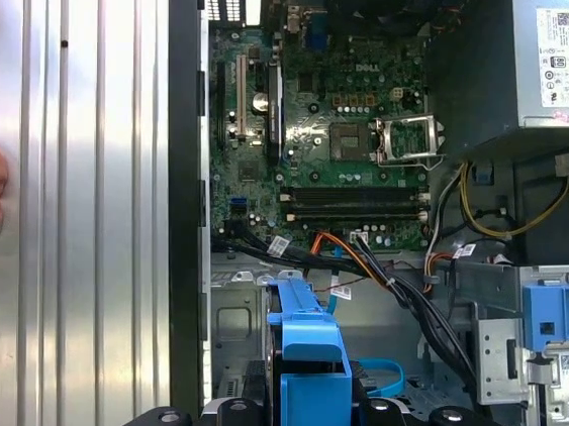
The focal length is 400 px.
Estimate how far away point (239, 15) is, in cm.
41.4
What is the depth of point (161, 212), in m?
0.44
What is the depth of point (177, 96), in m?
0.27
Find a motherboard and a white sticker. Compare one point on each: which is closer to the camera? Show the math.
Motherboard: pixel (301, 96), depth ≈ 43.7 cm
White sticker: pixel (564, 28), depth ≈ 30.7 cm
Compare the depths: 30.7 < 43.7
Answer: white sticker
